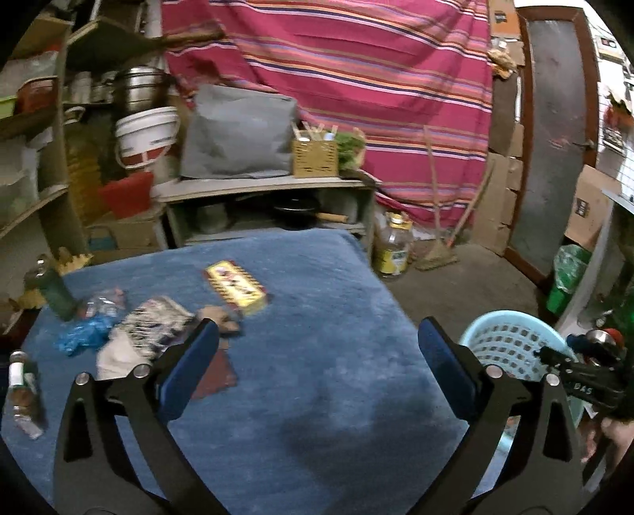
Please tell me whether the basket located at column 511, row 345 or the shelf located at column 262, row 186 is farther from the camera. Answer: shelf
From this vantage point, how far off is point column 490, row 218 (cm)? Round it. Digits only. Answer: 141
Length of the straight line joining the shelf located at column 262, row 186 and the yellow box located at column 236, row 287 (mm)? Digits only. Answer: 483
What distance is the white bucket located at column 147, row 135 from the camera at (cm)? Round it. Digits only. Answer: 71
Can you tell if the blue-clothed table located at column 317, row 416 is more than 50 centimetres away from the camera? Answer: no
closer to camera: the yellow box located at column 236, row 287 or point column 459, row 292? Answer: yellow box located at column 236, row 287
